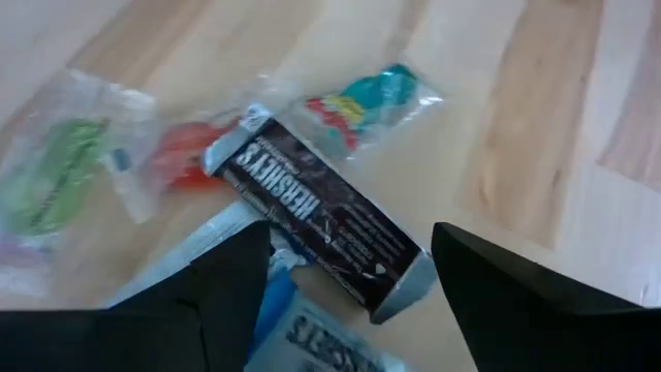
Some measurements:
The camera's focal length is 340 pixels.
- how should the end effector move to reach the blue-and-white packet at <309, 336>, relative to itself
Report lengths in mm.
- Left by 16 mm, down by 18 mm and back by 22 mm.
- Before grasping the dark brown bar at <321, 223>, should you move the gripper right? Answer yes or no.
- No.
